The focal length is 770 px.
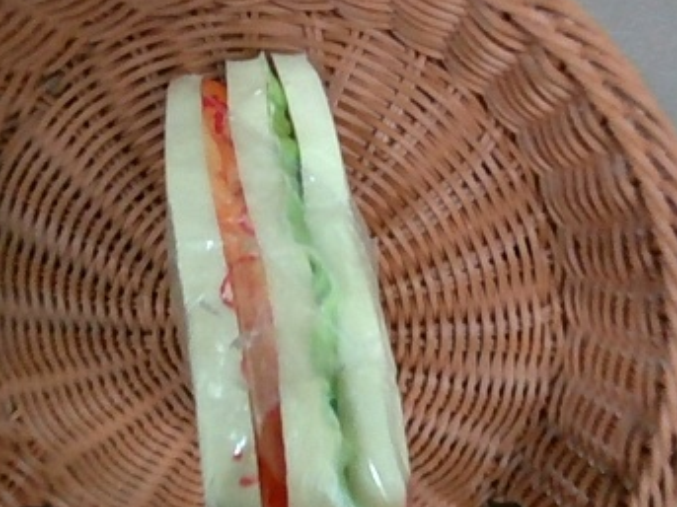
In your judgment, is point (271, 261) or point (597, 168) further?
point (597, 168)

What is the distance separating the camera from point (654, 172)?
21.2cm

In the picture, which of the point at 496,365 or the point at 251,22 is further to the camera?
the point at 496,365

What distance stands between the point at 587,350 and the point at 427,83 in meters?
0.106

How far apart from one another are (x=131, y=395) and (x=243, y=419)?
0.112m

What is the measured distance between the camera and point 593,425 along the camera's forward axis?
25.8 centimetres

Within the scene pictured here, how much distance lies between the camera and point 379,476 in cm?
19.1

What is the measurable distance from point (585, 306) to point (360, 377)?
10.2cm

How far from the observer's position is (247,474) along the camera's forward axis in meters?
0.190

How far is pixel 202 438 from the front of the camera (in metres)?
0.190

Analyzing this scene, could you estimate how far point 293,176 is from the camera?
0.695 ft

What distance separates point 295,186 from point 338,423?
2.51 inches

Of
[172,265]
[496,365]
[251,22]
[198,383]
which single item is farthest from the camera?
[496,365]

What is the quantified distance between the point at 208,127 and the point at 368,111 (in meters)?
0.061

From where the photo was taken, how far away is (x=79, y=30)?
0.812 feet

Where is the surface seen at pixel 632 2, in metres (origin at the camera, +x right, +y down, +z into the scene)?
(0.099, -0.084, 0.248)

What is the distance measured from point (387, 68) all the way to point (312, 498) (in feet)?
0.443

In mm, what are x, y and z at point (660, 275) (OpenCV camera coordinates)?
(95, 6, 222)

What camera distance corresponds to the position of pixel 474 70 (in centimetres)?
23.5

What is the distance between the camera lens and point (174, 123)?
0.705ft

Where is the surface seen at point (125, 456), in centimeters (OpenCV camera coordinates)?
(-8.0, 7.6, 29.6)

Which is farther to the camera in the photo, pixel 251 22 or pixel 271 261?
pixel 251 22

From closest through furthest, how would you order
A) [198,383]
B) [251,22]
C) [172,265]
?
[198,383] < [172,265] < [251,22]
